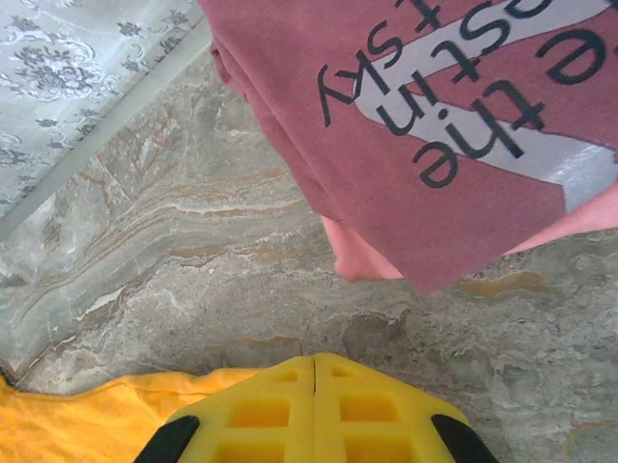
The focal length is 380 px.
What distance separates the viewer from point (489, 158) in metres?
0.104

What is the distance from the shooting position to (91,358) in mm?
286

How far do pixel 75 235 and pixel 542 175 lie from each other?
32.1 cm

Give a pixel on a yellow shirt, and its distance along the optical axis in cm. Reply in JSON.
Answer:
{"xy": [67, 424], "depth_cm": 29.1}

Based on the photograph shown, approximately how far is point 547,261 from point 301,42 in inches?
4.65

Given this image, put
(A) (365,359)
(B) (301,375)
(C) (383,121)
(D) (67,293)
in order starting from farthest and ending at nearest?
(D) (67,293), (A) (365,359), (C) (383,121), (B) (301,375)

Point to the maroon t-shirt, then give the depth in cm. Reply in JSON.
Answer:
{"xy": [416, 146], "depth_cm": 11.5}

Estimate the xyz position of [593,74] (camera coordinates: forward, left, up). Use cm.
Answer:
(8.7, -6.6, 3.7)

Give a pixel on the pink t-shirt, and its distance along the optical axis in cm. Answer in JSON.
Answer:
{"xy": [362, 255], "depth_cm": 14.4}

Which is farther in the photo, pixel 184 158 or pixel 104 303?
pixel 104 303

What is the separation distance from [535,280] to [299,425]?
113mm

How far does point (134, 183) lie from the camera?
260 millimetres

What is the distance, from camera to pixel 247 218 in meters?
0.207

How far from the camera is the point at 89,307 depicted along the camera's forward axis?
0.288m

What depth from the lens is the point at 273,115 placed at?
0.142m

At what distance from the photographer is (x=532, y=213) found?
0.104 m

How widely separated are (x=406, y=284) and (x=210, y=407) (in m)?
0.111

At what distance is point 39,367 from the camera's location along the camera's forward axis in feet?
1.077

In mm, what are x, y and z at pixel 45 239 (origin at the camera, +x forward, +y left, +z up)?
(325, 230, -7)

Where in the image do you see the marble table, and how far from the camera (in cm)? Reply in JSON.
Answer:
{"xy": [193, 280], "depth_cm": 22.9}

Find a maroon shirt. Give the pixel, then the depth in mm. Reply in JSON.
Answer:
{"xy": [290, 117], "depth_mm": 138}

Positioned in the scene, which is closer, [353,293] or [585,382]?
[585,382]
